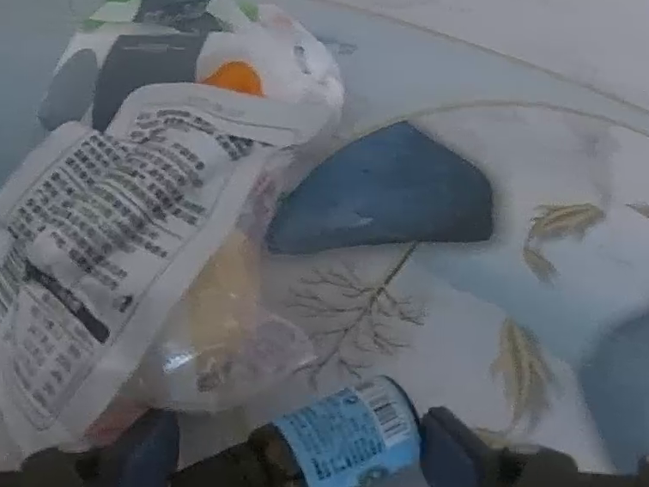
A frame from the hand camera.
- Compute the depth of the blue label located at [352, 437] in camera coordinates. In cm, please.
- The depth is 14.4 cm.
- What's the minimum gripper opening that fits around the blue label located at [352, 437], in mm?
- I'd say 30 mm.
